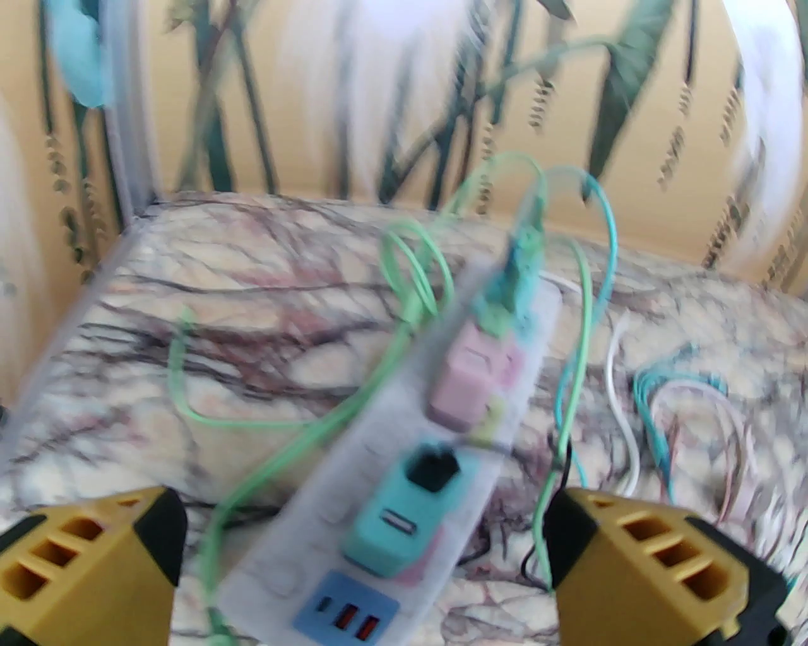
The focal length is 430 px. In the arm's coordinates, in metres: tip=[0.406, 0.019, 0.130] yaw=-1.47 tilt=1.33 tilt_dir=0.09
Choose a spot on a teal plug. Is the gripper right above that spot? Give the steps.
Teal plug: at (396, 525)
Going straight down, the gripper lands at: (339, 578)
Gap right in the image ~ 0.018 m
Gap up in the image ~ 0.008 m
Image right, in the arm's axes = (cos(yaw), sin(yaw)) = (cos(-1.47), sin(-1.47)) = (0.101, -0.995)
Image up, in the arm's axes = (-sin(yaw), cos(yaw)) = (0.995, 0.101)
Move = gap right * image right + gap up * image up = 0.018 * (0.101, -0.995) + 0.008 * (0.995, 0.101) = (0.010, -0.017) m
Target = tip + move = (0.406, 0.019) + (0.010, -0.017) = (0.416, 0.002) m
Length of the move = sqrt(0.010**2 + (-0.017)**2) = 0.01972 m
Lined up (within 0.02 m)? 0.01972 < 0.02, so yes
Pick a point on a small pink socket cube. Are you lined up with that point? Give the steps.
Small pink socket cube: at (475, 366)
Going straight down, the gripper lands at: (339, 578)
Gap right in the image ~ 0.058 m
Gap up in the image ~ 0.079 m
Image right, in the arm's axes = (cos(yaw), sin(yaw)) = (cos(-1.47), sin(-1.47)) = (0.101, -0.995)
Image up, in the arm's axes = (-sin(yaw), cos(yaw)) = (0.995, 0.101)
Move = gap right * image right + gap up * image up = 0.058 * (0.101, -0.995) + 0.079 * (0.995, 0.101) = (0.084, -0.050) m
Target = tip + move = (0.406, 0.019) + (0.084, -0.050) = (0.490, -0.031) m
Length of the move = sqrt(0.084**2 + (-0.050)**2) = 0.098 m
Lined up (within 0.02 m)? 0.098 >= 0.02, so no
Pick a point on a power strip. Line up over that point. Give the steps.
Power strip: at (293, 593)
Going straight down, the gripper lands at: (339, 578)
Gap right in the image ~ -0.019 m
Gap up in the image ~ -0.008 m
Image right, in the arm's axes = (cos(yaw), sin(yaw)) = (cos(-1.47), sin(-1.47)) = (0.101, -0.995)
Image up, in the arm's axes = (-sin(yaw), cos(yaw)) = (0.995, 0.101)
Move = gap right * image right + gap up * image up = -0.019 * (0.101, -0.995) + (-0.008) * (0.995, 0.101) = (-0.010, 0.018) m
Target = tip + move = (0.406, 0.019) + (-0.010, 0.018) = (0.396, 0.037) m
Length of the move = sqrt((-0.010)**2 + 0.018**2) = 0.021 m
Lined up before moving (within 0.02 m)? 0.021 >= 0.02, so no
